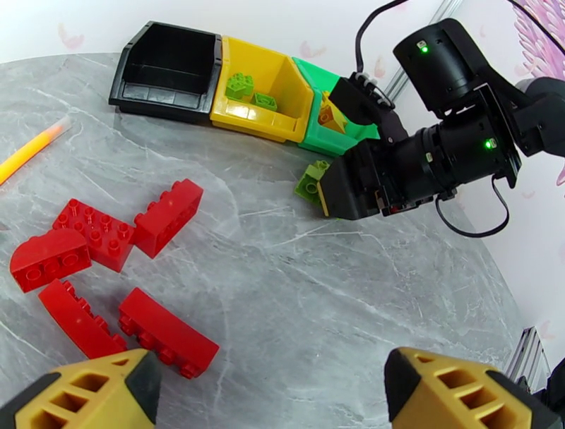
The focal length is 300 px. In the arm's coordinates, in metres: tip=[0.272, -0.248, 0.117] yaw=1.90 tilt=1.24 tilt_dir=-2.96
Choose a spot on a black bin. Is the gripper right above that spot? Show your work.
Black bin: at (159, 99)
Spot straight below the gripper: (208, 398)
Gap right in the picture ≈ -0.108 m
Gap up in the picture ≈ 0.269 m
Picture right, in the arm's axes = (cos(yaw), sin(yaw)) = (cos(1.90), sin(1.90)) = (-0.323, 0.946)
Picture up, in the arm's axes = (-sin(yaw), cos(yaw)) = (-0.946, -0.323)
Move = gap right × picture right + gap up × picture up = -0.108 × (-0.323, 0.946) + 0.269 × (-0.946, -0.323) = (-0.220, -0.189) m
Target = tip + move = (0.272, -0.248) + (-0.220, -0.189) = (0.052, -0.437) m
Distance to move = √((-0.220)² + (-0.189)²) = 0.290 m
Lined up (within 0.02 m)? 0.290 ≥ 0.02, so no
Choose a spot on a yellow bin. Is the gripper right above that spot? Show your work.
Yellow bin: at (247, 120)
Spot straight below the gripper: (208, 398)
Gap right in the picture ≈ -0.003 m
Gap up in the picture ≈ 0.283 m
Picture right, in the arm's axes = (cos(yaw), sin(yaw)) = (cos(1.90), sin(1.90)) = (-0.323, 0.946)
Picture up, in the arm's axes = (-sin(yaw), cos(yaw)) = (-0.946, -0.323)
Move = gap right × picture right + gap up × picture up = -0.003 × (-0.323, 0.946) + 0.283 × (-0.946, -0.323) = (-0.267, -0.094) m
Target = tip + move = (0.272, -0.248) + (-0.267, -0.094) = (0.005, -0.342) m
Distance to move = √((-0.267)² + (-0.094)²) = 0.283 m
Lined up (within 0.02 m)? 0.283 ≥ 0.02, so no
